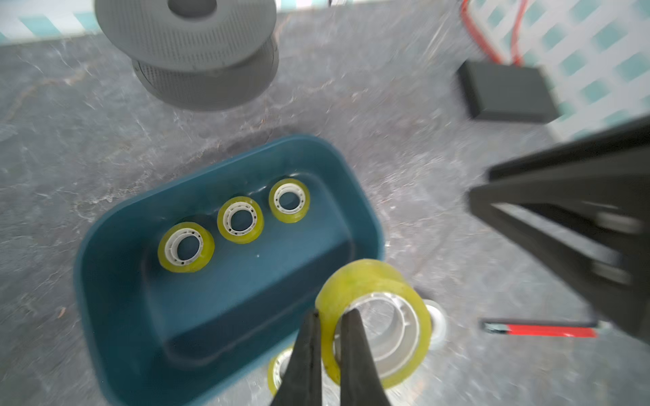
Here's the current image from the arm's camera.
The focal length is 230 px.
Q1. Suppose the tape roll near (186, 230) stays put and the yellow roll near (289, 185) gets nudged toward it. Seen from the camera, does the yellow roll near (289, 185) slide left or right?
A1. left

Q2. To get the grey spool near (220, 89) more centred, should the arm rotate the camera a bit right?
A2. no

Q3. Suppose the yellow roll near (289, 185) leans over sideways onto the tape roll near (186, 230). Which side of the yellow roll near (289, 185) should be propped, left or right, camera's view?
A3. left

Q4. To slide the grey spool away from the centre of the photo, which side of it should you push on, right or left?
A4. right

Q5. Looking from the bottom of the picture upward, is the grey spool seen later than the yellow roll near (289, 185)?
A5. yes

